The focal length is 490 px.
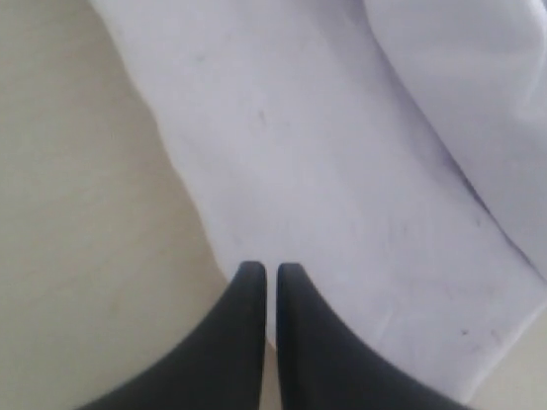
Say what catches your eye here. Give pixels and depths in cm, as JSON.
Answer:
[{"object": "T-shirt", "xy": [343, 158], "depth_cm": 17.8}]

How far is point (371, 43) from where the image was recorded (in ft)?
0.609

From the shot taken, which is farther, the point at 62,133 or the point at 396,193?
the point at 396,193

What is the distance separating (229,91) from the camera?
15.9 cm

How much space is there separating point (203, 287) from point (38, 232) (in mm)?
48

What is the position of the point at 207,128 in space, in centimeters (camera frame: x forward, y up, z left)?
(15.4, 2.4, 2.1)

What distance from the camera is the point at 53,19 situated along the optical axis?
135 mm

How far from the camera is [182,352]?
8.3 centimetres

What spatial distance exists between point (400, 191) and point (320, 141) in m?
0.040

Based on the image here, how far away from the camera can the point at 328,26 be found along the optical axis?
0.176 metres

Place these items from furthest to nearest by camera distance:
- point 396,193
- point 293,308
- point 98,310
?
point 396,193 > point 98,310 > point 293,308

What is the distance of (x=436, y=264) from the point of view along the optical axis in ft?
0.639

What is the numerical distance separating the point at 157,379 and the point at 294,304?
0.037 m

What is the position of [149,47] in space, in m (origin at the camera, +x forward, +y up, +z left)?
(0.147, 0.047, 0.037)

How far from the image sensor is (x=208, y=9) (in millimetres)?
156

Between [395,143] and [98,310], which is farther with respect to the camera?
[395,143]

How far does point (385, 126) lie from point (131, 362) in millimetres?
121

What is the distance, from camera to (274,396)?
0.159 m
